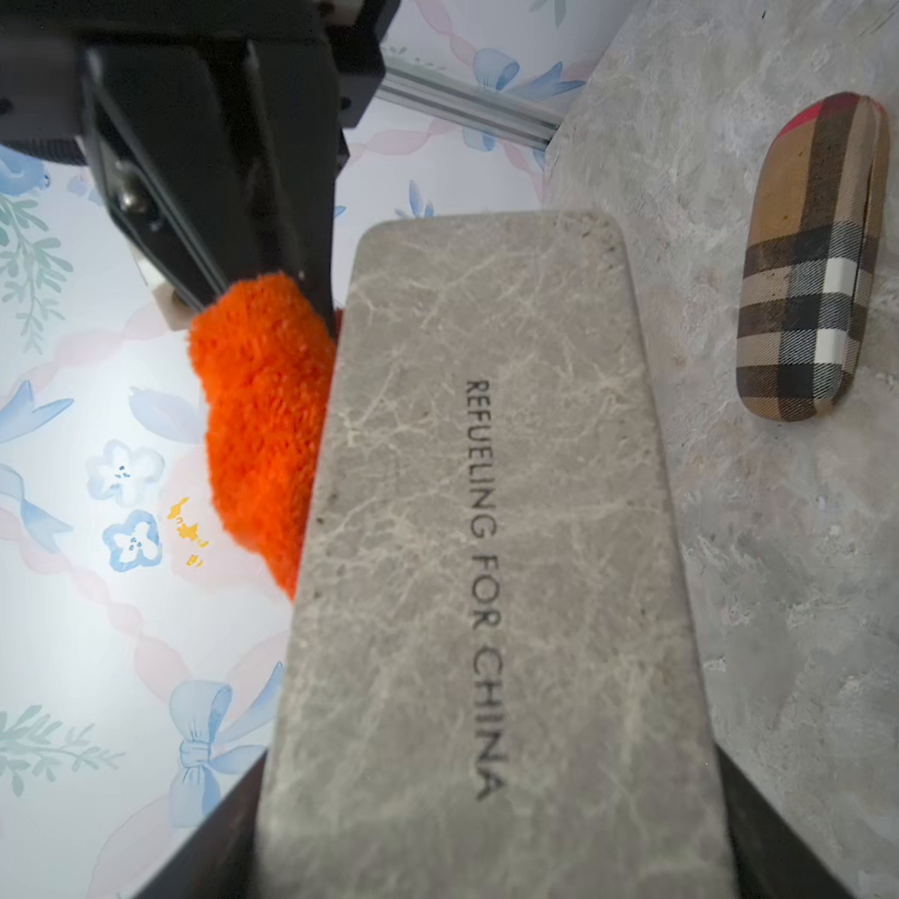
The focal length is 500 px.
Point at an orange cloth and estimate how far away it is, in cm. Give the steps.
Location: (261, 347)
Endpoints: (230, 534), (274, 275)
Size in the image = √((274 - 230)² + (534 - 275)²) = 263 px
True size ≈ 5.3 cm
Depth = focal length · true size / size in the image = 500 · 5.3 / 263 = 10.1 cm
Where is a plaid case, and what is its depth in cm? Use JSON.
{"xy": [816, 222], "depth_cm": 26.4}
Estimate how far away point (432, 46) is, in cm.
66.3
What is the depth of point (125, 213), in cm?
12.4
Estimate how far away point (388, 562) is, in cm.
8.6
